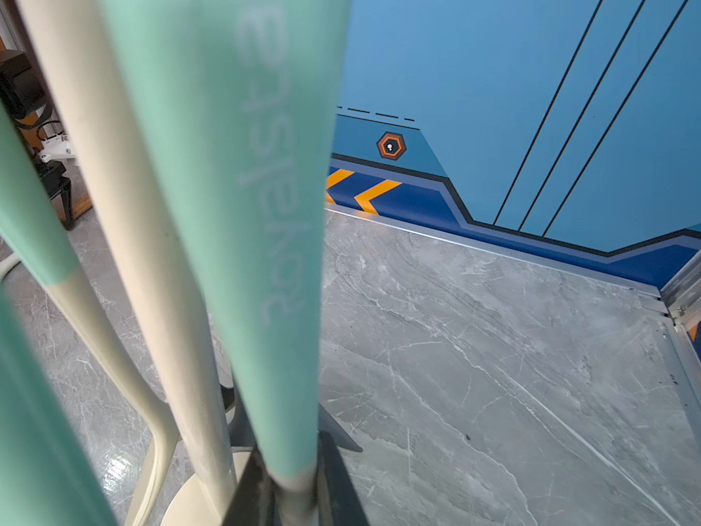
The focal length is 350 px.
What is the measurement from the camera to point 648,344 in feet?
1.69

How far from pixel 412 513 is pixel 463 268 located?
1.076 ft

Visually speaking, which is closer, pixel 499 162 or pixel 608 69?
pixel 608 69

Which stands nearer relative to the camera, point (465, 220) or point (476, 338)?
point (476, 338)

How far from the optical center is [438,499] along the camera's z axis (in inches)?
13.59

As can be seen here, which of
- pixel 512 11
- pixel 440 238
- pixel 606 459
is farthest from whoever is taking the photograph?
pixel 440 238

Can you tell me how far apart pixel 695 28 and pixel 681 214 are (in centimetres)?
22.8

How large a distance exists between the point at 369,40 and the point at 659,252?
515 mm

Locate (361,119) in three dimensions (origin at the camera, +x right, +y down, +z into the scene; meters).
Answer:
(0.013, -0.215, 0.560)

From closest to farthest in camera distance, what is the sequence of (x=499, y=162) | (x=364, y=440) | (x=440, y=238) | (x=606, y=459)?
(x=364, y=440), (x=606, y=459), (x=499, y=162), (x=440, y=238)

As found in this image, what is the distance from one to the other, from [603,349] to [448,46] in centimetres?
41.0

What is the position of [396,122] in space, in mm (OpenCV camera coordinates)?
(67, -204, 552)

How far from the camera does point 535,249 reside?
624mm

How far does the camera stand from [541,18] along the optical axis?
0.44 m

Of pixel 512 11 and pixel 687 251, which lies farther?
pixel 687 251

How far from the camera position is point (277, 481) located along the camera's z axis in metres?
0.07

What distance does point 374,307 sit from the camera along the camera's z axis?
0.49m

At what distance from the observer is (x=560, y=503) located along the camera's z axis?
36.3 cm

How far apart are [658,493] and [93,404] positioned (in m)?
0.57

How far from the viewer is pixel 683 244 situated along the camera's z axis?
57.7cm

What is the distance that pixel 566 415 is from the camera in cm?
42.6

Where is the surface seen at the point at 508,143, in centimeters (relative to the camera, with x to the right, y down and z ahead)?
(21.9, -16.1, 53.6)

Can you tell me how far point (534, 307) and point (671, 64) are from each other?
297mm
